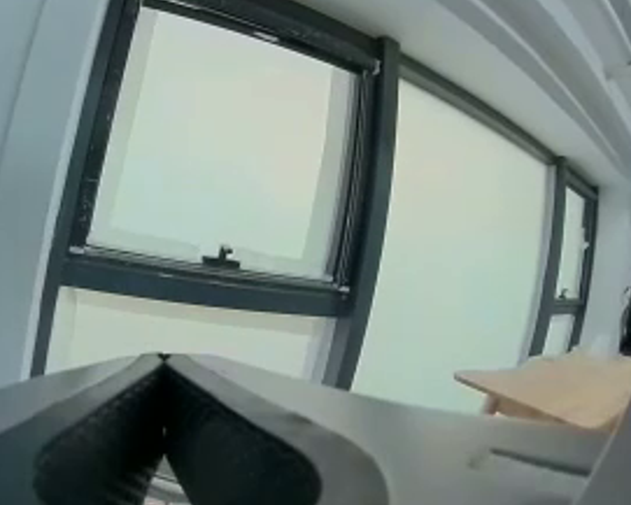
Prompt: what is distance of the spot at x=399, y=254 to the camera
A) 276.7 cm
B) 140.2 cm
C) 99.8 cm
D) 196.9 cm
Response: B

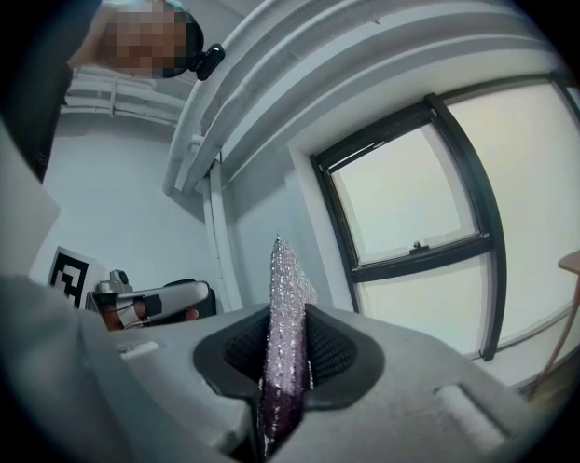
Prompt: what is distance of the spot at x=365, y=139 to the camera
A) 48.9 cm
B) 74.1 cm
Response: B

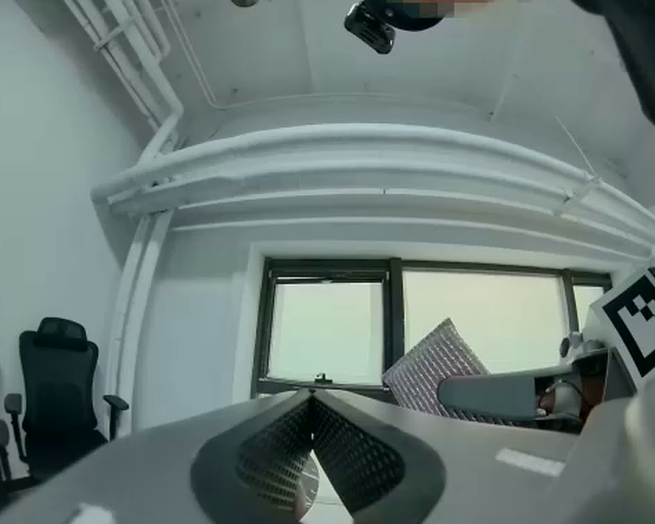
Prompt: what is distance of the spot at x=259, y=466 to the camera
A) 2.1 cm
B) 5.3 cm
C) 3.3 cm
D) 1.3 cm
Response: B

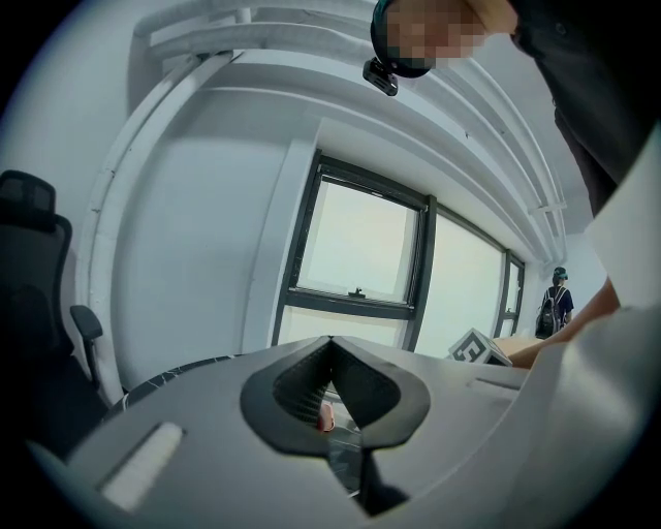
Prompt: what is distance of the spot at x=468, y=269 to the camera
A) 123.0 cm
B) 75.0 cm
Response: A

